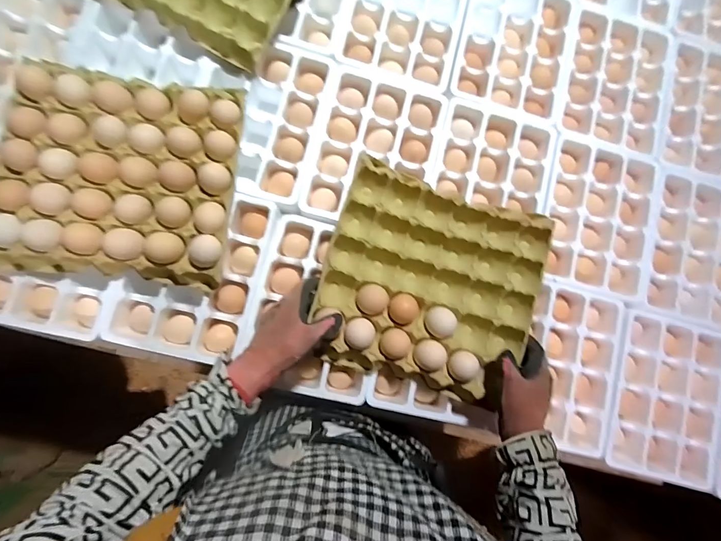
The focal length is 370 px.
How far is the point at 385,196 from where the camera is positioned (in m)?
0.547

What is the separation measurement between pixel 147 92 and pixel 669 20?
866mm

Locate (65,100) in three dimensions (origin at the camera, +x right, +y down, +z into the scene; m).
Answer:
(-0.395, -0.229, 0.496)

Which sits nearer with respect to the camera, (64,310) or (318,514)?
(318,514)

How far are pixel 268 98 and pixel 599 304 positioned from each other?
625mm

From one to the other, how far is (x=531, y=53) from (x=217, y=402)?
0.684 meters

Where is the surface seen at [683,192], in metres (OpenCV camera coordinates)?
(0.538, -0.131, 0.610)

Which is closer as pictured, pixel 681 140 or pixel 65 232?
pixel 65 232

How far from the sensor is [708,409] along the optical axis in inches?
23.92

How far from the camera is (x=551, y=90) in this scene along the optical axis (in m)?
0.600

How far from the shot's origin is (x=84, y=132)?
50.5 centimetres

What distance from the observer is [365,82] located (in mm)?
576

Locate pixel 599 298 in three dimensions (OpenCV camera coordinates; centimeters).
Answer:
(38.3, 4.3, 59.8)

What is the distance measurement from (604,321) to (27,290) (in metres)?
0.855

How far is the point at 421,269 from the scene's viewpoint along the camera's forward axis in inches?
20.89

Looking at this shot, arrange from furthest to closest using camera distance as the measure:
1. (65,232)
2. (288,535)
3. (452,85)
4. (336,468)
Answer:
(452,85), (65,232), (336,468), (288,535)

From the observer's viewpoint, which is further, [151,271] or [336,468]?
[151,271]

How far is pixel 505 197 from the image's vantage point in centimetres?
57.8

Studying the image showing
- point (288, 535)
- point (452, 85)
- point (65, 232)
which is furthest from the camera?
point (452, 85)

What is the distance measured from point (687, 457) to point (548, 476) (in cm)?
37.9

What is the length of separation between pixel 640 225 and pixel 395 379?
472 millimetres

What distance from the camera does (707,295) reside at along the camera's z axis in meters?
0.608

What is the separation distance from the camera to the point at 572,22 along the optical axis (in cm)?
60.6
